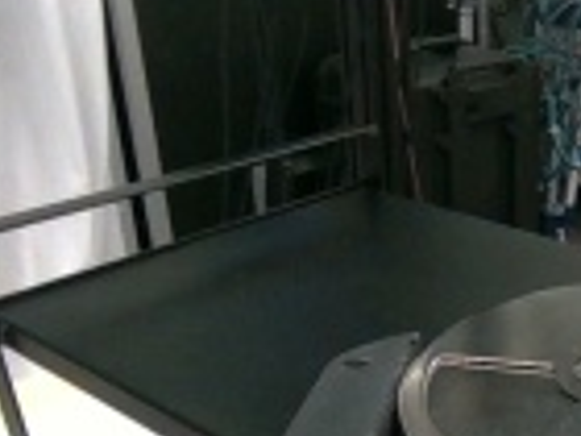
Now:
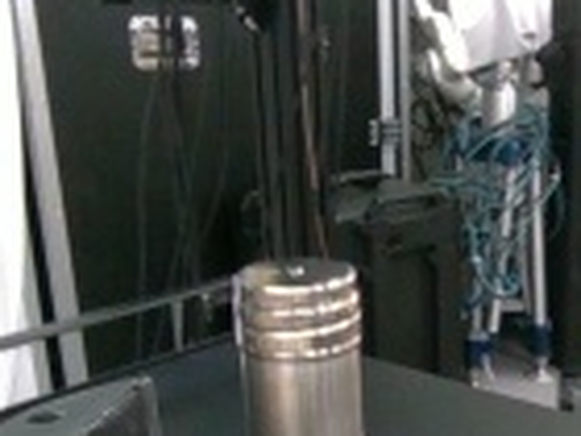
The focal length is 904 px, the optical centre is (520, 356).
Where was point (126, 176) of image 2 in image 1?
[204, 40]
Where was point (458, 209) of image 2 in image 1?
[537, 77]
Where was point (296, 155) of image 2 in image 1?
[377, 17]
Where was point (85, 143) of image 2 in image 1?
[163, 5]
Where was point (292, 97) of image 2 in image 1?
out of view
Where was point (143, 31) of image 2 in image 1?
out of view
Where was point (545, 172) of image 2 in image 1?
out of view
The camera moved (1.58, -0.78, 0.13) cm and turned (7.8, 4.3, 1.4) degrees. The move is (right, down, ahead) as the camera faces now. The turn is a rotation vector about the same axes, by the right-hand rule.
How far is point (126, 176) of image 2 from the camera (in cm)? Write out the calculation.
In image 1: (204, 40)
Lens distortion: small
Corrected for the turn = (204, 40) rotated by (-7.8, -4.3, -1.4) degrees = (133, 174)
Parallax in x = 133 - 126 = 7 px, too small to triangulate
Estimated depth ≈ 195.8 cm
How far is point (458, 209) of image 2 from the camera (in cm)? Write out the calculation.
In image 1: (537, 77)
Lens distortion: small
Corrected for the turn = (537, 77) rotated by (-7.8, -4.3, -1.4) degrees = (464, 207)
Parallax in x = 464 - 458 = 6 px, too small to triangulate
Estimated depth ≈ 222.0 cm
